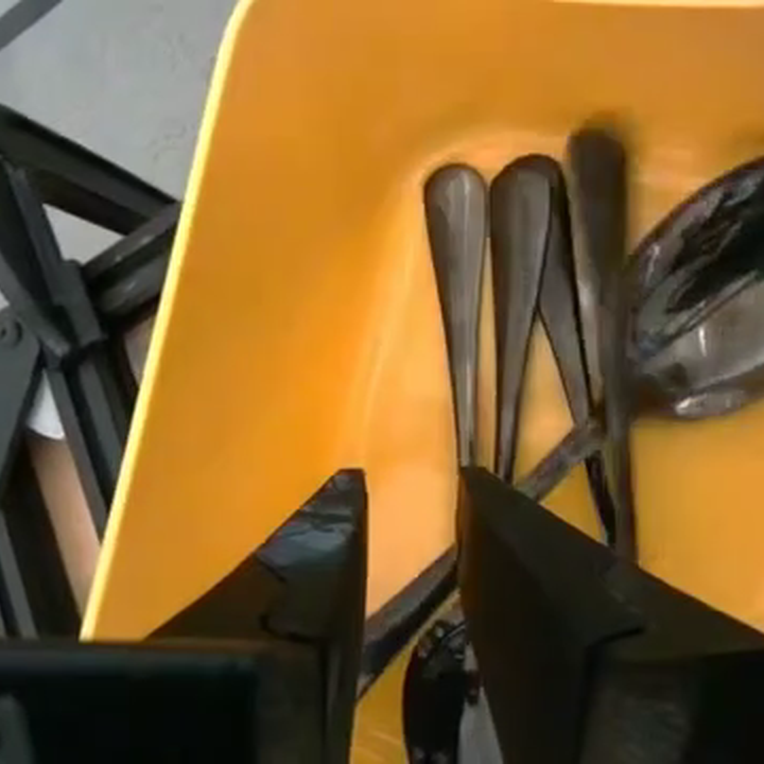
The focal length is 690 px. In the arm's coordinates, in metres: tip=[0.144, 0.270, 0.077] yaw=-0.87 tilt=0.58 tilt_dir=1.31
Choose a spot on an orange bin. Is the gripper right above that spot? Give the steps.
Orange bin: at (293, 279)
Going straight down, the gripper lands at: (482, 492)
Error right in the image ≈ -0.038 m
Error up in the image ≈ 0.051 m
Image right, in the arm's axes = (cos(yaw), sin(yaw)) = (cos(-0.87), sin(-0.87)) = (0.645, -0.764)
Image up, in the arm's axes = (-sin(yaw), cos(yaw)) = (0.764, 0.645)
Move = error right × image right + error up × image up = -0.038 × (0.645, -0.764) + 0.051 × (0.764, 0.645) = (0.014, 0.062) m
Goal = tip + move = (0.144, 0.270) + (0.014, 0.062) = (0.158, 0.332) m
Length of the move = √(0.014² + 0.062²) = 0.064 m
Lined up (within 0.02 m)? 0.064 ≥ 0.02, so no
